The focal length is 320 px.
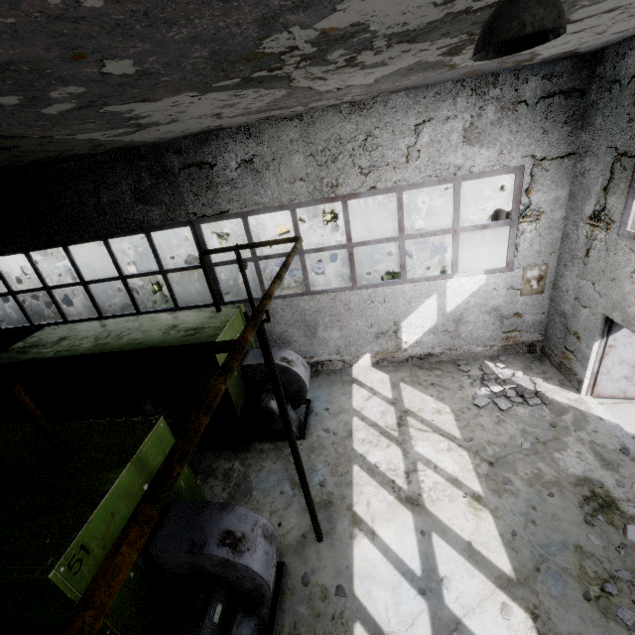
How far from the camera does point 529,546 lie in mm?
5059

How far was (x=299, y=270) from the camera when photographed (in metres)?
20.0

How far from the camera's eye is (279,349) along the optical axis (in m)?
7.95

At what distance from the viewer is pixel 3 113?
10.3ft

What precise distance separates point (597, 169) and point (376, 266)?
8825mm

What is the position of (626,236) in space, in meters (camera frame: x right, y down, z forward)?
(5.65, -1.48, 5.80)

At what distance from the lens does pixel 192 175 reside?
7.76m

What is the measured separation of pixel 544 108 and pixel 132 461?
9649 mm

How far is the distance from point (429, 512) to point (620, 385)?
5376mm

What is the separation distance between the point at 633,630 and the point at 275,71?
810 cm

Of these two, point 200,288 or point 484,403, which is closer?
point 484,403

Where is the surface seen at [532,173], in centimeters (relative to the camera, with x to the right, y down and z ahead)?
(479, -322, 707)

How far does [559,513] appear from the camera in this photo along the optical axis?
5398 mm

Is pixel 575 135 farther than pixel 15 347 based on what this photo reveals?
No

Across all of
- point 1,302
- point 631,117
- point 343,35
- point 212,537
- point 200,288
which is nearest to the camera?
point 343,35

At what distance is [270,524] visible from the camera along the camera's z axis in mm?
4617

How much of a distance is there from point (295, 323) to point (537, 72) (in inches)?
306

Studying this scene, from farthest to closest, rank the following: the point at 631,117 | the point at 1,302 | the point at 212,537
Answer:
the point at 1,302, the point at 631,117, the point at 212,537

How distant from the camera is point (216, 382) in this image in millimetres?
2537

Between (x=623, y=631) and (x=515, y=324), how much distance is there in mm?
6271

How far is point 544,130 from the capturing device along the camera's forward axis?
669 centimetres

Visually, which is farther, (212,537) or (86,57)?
(212,537)

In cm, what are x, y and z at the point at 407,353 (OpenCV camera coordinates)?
(270, 109, 955)
